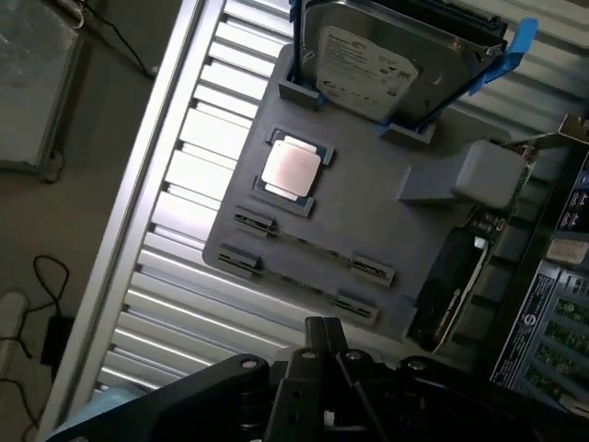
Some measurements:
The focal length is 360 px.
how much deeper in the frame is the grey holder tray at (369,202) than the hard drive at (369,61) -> 10.7 cm
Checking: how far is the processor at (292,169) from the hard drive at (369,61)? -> 11.5 cm
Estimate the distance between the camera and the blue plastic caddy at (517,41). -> 15.6 cm
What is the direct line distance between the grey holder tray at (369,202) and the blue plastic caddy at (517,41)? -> 17.6 cm
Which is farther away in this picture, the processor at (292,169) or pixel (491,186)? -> the processor at (292,169)
